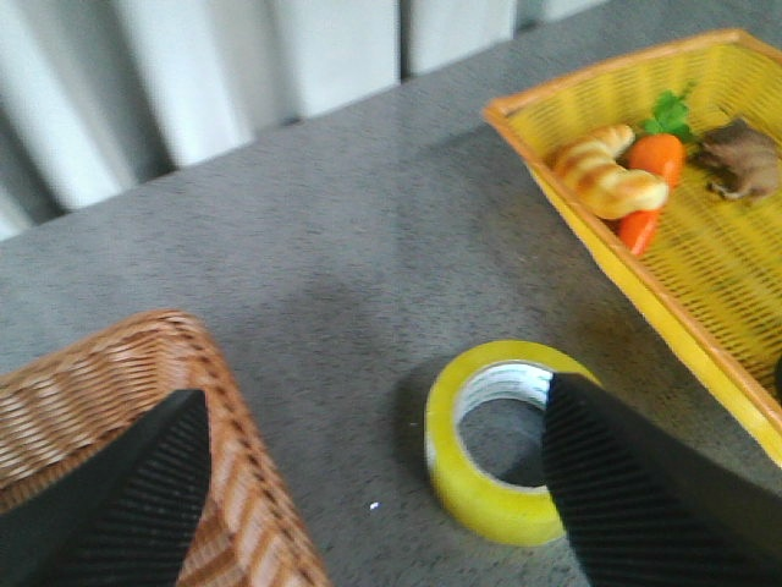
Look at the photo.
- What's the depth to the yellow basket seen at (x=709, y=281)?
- Estimated at 0.444 m.
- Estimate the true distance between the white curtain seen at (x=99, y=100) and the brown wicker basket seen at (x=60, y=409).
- Best guess: 0.267 m.
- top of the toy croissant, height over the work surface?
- Its top is 0.058 m up.
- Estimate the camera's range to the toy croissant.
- The toy croissant sits about 0.473 m away.
